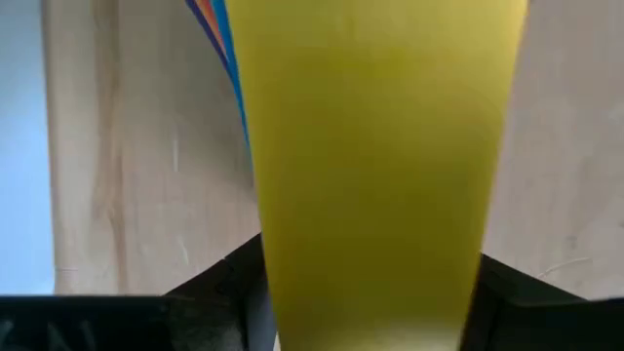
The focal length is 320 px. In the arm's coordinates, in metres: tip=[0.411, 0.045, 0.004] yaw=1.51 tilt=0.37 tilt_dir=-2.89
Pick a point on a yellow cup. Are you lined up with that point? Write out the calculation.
Yellow cup: pixel (375, 77)
Where the gripper would land: (343, 231)
Error right in the picture ≈ 0.006 m
Error up in the picture ≈ 0.033 m
Picture right, in the arm's axes = (cos(yaw), sin(yaw)) = (cos(1.51), sin(1.51)) = (0.061, 0.998)
Picture up, in the arm's axes = (-sin(yaw), cos(yaw)) = (-0.998, 0.061)
Move = error right × picture right + error up × picture up = 0.006 × (0.061, 0.998) + 0.033 × (-0.998, 0.061) = (-0.033, 0.008) m
Target = tip + move = (0.411, 0.045) + (-0.033, 0.008) = (0.378, 0.053) m
Distance to move = √((-0.033)² + 0.008²) = 0.034 m
Lined up (within 0.02 m)? 0.034 ≥ 0.02, so no
